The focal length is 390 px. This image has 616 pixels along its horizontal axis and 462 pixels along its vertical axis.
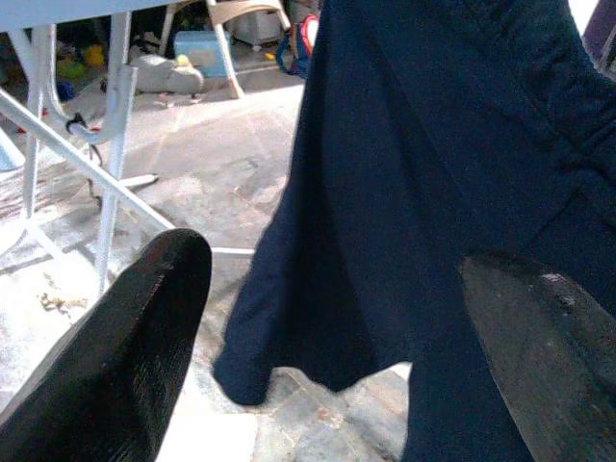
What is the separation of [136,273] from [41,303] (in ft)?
3.69

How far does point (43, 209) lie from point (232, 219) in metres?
0.59

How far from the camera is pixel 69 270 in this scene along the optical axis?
938 millimetres

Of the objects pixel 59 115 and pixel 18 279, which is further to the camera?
pixel 18 279

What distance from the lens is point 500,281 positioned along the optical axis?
3.25 inches

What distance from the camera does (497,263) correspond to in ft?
0.28

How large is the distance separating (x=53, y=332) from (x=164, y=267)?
1062 millimetres

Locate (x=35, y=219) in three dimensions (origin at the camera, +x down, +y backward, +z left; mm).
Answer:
(-33, -1185, 848)

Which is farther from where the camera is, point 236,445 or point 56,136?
point 236,445

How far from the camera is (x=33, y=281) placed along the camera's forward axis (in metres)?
1.02

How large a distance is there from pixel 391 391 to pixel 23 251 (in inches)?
41.35

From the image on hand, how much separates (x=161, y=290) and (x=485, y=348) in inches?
2.79

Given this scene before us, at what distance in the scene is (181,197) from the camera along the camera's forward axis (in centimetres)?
129.0

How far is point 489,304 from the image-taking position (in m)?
0.09

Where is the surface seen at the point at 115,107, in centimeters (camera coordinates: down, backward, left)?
(-22.8, -72.2, 36.7)

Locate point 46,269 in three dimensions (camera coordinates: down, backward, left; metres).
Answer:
(0.103, -1.050, 0.721)

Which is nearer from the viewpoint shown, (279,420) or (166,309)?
(166,309)

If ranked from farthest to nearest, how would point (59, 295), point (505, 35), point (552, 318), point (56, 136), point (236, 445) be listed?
point (59, 295), point (236, 445), point (56, 136), point (505, 35), point (552, 318)

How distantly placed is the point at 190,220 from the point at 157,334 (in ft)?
3.93

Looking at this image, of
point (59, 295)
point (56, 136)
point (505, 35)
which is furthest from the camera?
point (59, 295)

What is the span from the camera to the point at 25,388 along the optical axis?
55 mm

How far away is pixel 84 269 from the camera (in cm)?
105.8

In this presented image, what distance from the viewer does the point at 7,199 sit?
4.115 feet
